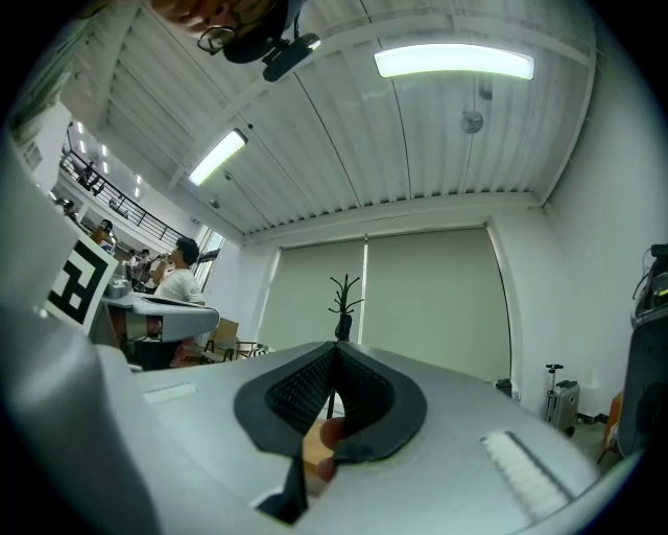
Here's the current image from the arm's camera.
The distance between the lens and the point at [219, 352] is 6.4 ft.
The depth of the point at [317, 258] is 8.2 ft.
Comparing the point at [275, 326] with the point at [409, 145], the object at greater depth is the point at [275, 326].
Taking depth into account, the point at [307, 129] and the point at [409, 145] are 3.4 ft apart.
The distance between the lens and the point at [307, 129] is 4.2 ft.
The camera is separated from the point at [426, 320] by 4.9 ft.
